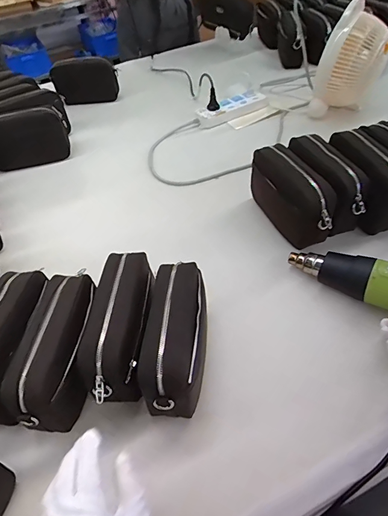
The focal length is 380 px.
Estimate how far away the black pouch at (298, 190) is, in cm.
68.4
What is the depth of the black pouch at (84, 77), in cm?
111.5
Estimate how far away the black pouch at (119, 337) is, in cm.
51.6
